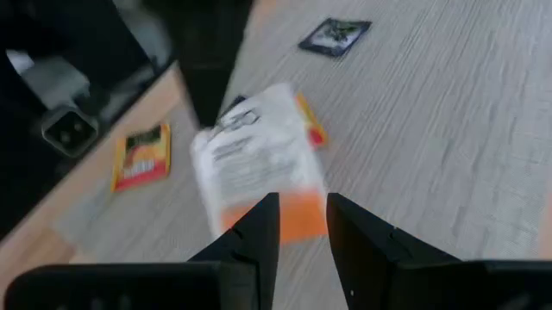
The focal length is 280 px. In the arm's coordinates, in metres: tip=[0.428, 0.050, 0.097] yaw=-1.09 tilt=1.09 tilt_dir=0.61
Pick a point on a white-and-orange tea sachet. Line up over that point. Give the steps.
White-and-orange tea sachet: at (260, 164)
Going straight down, the gripper lands at: (335, 283)
Gap right in the picture ≈ -0.026 m
Gap up in the picture ≈ 0.036 m
Picture right, in the arm's axes = (cos(yaw), sin(yaw)) = (cos(-1.09), sin(-1.09)) = (0.462, -0.887)
Picture up, in the arm's axes = (-sin(yaw), cos(yaw)) = (0.887, 0.462)
Move = gap right × picture right + gap up × picture up = -0.026 × (0.462, -0.887) + 0.036 × (0.887, 0.462) = (0.020, 0.040) m
New position = tip + move = (0.428, 0.050) + (0.020, 0.040) = (0.448, 0.090) m
Length of the move = √(0.020² + 0.040²) = 0.045 m
Already lined up (within 0.02 m)? 0.045 ≥ 0.02, so no
